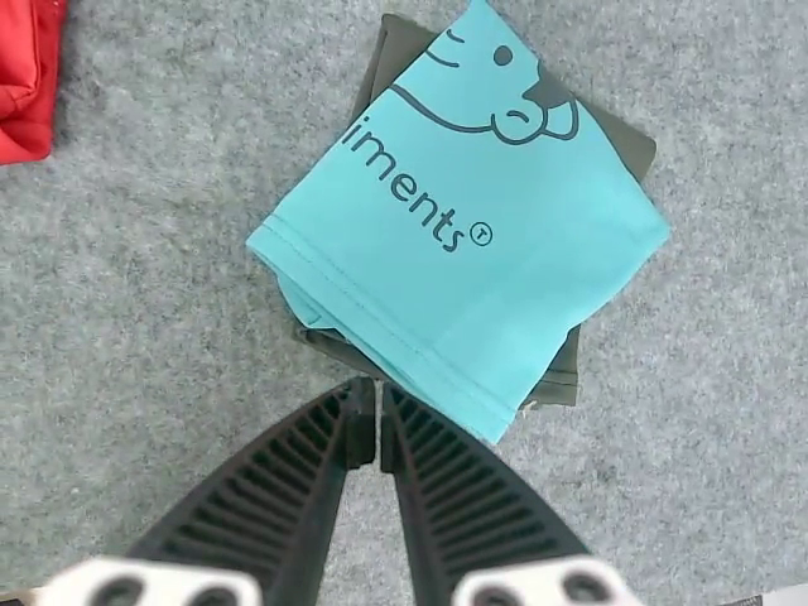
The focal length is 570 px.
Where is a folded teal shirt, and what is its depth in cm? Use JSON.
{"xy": [467, 227], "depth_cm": 27.1}
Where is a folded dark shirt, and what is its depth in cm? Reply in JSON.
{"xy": [561, 373], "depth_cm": 30.3}
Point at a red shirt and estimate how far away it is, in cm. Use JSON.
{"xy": [20, 76], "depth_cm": 23.1}
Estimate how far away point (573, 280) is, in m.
0.277
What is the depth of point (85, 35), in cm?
25.5
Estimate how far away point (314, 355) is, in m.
0.291
